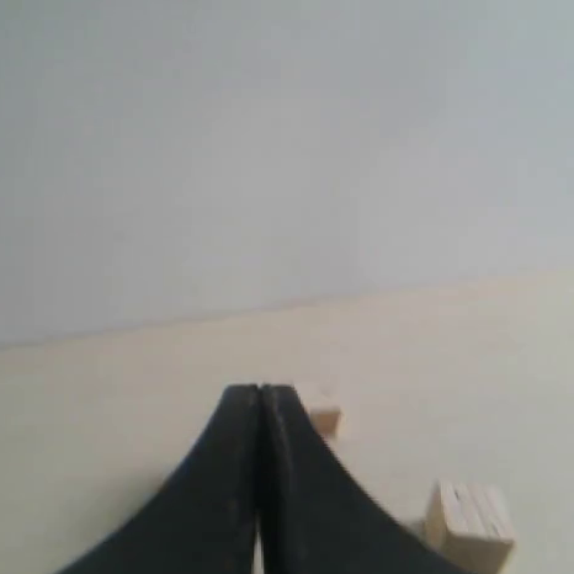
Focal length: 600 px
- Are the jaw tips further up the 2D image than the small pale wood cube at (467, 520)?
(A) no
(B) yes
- B
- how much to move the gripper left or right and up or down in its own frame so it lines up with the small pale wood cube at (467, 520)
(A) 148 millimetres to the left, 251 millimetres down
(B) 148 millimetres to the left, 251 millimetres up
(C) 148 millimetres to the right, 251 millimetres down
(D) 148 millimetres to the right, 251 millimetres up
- C
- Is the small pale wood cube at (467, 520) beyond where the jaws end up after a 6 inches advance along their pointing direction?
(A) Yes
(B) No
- A
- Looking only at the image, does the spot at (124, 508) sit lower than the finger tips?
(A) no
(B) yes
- B
